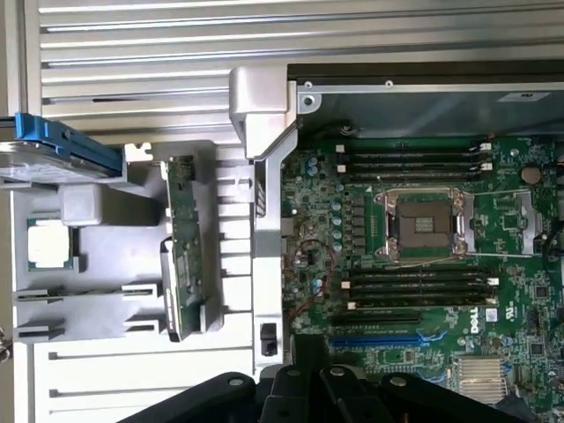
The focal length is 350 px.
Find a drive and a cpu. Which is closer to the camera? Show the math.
Drive: at (45, 158), depth ≈ 25.2 cm
Cpu: at (48, 245), depth ≈ 35.2 cm
Comparison: 25.2 < 35.2
Answer: drive
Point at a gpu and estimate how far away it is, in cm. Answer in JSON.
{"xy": [184, 256], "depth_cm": 31.2}
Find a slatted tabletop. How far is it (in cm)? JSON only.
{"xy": [133, 71], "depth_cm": 38.2}
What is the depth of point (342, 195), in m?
0.36
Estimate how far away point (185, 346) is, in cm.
37.6
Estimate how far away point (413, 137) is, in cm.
36.0
